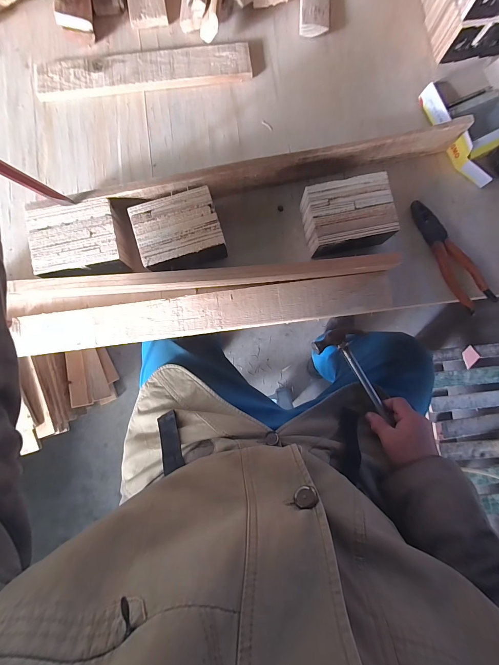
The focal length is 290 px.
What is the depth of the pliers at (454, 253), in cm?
47.4
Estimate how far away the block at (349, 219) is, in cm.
45.0
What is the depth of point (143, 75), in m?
0.490
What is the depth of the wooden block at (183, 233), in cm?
44.7
